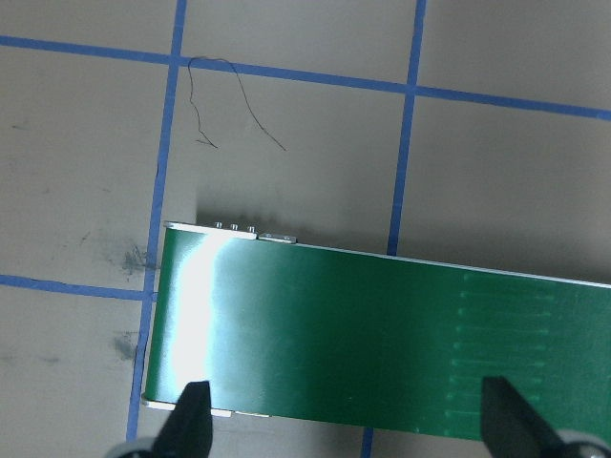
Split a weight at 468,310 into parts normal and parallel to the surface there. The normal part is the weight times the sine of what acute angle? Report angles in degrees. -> Around 88°
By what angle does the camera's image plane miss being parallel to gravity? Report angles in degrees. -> Around 89°
